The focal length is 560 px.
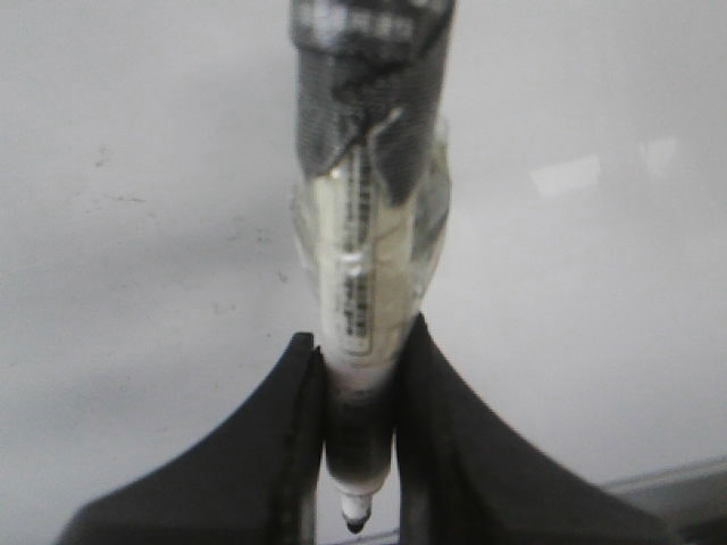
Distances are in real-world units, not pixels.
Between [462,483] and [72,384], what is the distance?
0.633ft

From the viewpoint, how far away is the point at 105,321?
7.69 inches

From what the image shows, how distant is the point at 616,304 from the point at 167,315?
0.173 m

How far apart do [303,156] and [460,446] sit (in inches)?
1.84

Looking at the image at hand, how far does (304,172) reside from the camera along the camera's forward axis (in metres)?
0.084

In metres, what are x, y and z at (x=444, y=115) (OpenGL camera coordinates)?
(0.023, 0.037, -0.156)

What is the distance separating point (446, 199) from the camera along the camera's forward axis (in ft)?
0.524

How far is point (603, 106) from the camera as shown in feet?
0.528

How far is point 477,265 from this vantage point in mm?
200

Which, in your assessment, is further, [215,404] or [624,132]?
[215,404]

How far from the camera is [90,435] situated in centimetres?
24.1

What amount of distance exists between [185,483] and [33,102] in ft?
0.377

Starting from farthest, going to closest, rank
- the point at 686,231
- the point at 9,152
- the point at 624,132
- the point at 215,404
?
the point at 215,404 > the point at 686,231 > the point at 624,132 > the point at 9,152

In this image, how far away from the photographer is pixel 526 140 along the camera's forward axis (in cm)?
16.6

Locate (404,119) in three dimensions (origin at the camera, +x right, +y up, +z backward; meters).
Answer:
(0.005, 0.017, -0.075)

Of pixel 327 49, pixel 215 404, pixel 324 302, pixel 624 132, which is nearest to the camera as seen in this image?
pixel 327 49

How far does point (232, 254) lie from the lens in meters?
0.182

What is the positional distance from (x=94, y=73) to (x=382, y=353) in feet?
0.324

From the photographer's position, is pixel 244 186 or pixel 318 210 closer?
pixel 318 210

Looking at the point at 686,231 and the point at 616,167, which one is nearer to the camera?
the point at 616,167

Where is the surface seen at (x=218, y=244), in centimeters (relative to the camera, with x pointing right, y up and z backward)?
(-4.7, 0.1, -17.9)

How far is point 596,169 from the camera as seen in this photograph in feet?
0.581

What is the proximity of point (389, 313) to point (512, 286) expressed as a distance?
0.126 meters
